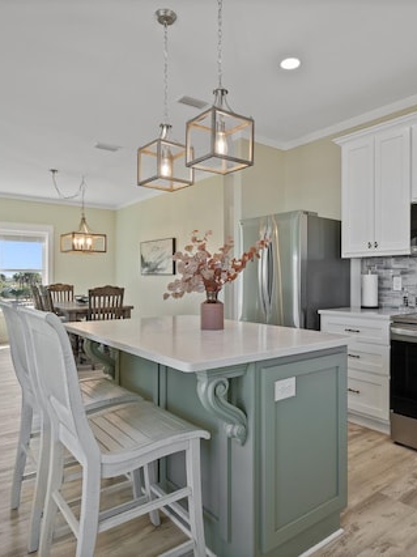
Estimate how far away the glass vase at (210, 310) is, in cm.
224.8
